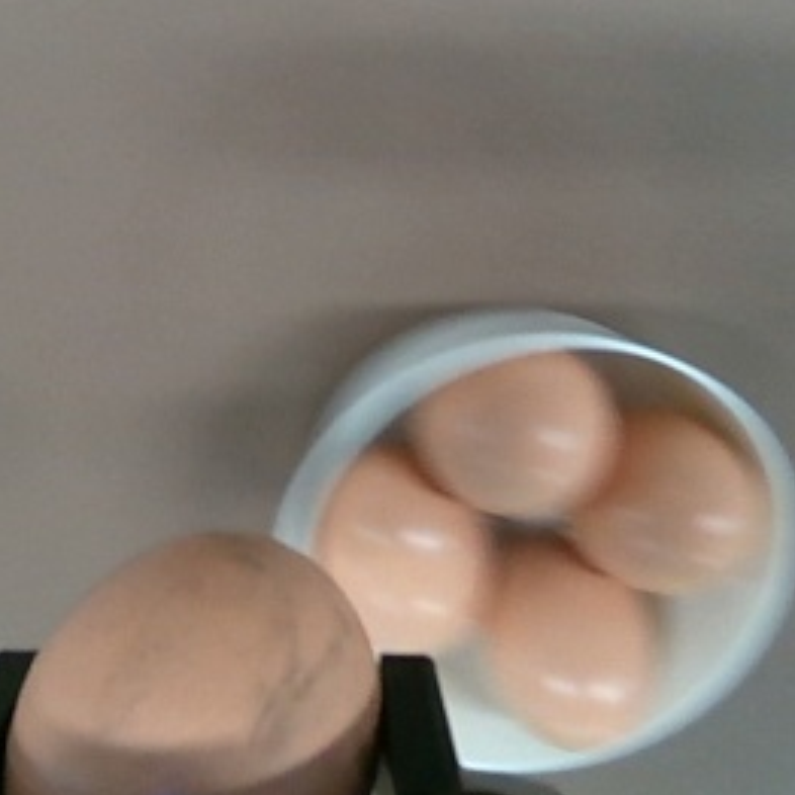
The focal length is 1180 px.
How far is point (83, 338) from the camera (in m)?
0.292
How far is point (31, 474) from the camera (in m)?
0.305
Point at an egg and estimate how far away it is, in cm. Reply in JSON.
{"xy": [195, 741], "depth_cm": 12.0}
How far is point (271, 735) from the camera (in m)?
0.122
